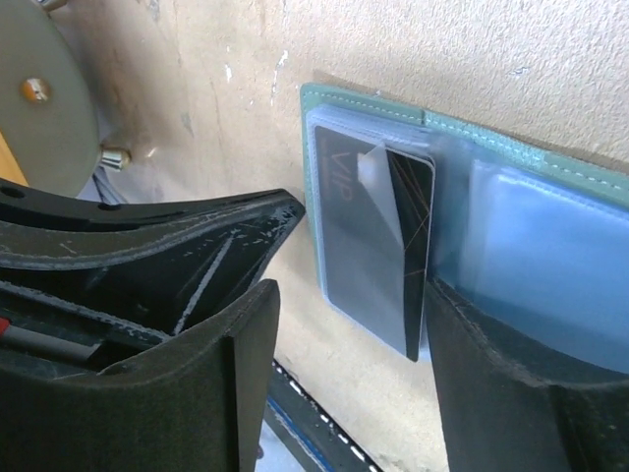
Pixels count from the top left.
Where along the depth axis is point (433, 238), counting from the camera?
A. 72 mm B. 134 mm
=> B
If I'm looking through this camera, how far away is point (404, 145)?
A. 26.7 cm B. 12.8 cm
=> B
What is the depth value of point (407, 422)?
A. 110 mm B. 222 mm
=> B
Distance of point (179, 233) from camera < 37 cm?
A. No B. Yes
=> B
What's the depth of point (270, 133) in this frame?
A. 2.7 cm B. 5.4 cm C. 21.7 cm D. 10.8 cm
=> C
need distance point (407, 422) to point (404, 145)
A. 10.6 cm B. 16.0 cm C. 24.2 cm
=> B
